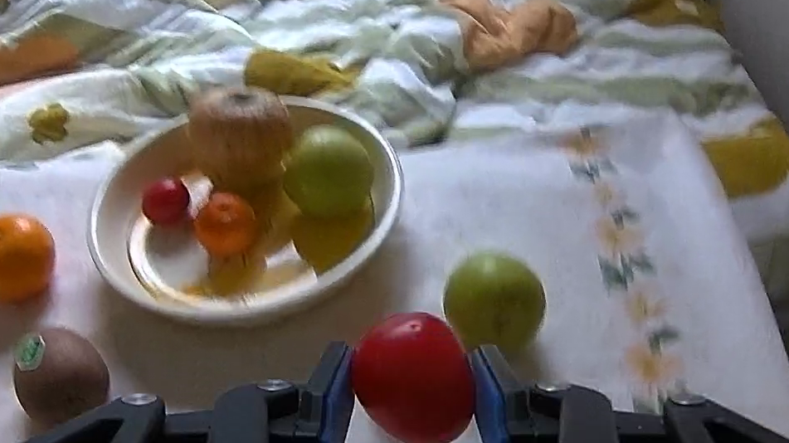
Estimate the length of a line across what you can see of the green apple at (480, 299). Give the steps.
Physical size ≈ 5.1 cm
Edge pixels: (444, 296), (545, 306)
Size in the image = √((545 - 444)² + (306 - 296)²) = 101 px
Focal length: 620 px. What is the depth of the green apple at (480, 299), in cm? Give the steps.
Depth = focal length × physical size / size in the image = 620 × 5.1 / 101 = 31.3 cm
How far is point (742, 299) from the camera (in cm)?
32.8
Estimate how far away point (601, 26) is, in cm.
97.1
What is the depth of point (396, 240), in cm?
38.2
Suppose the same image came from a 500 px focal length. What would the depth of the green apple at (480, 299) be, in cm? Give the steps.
Depth = focal length × physical size / size in the image = 500 × 5.1 / 101 = 25.2 cm
